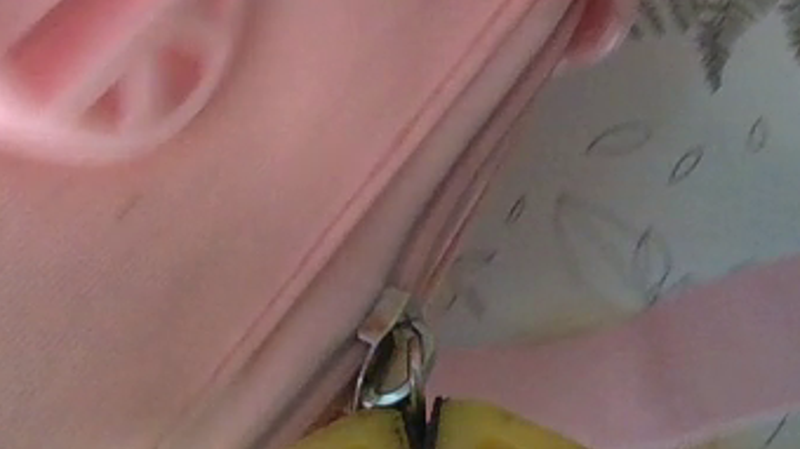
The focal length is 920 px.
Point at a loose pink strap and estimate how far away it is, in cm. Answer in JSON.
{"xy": [780, 330], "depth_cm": 16.3}
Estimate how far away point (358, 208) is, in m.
0.092
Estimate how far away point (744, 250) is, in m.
0.169
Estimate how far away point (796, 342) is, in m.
0.161
